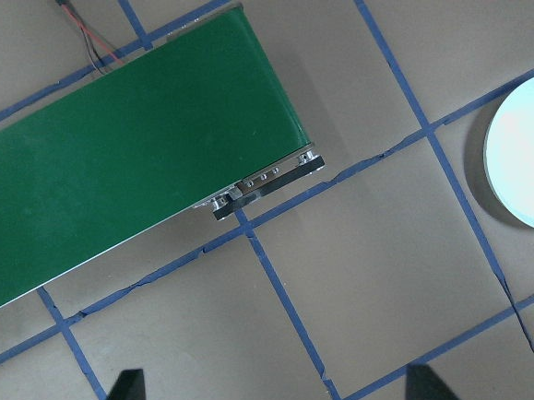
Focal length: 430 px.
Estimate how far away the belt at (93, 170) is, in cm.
38.8
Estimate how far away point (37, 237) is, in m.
0.389
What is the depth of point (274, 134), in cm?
40.2
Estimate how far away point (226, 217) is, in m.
0.475
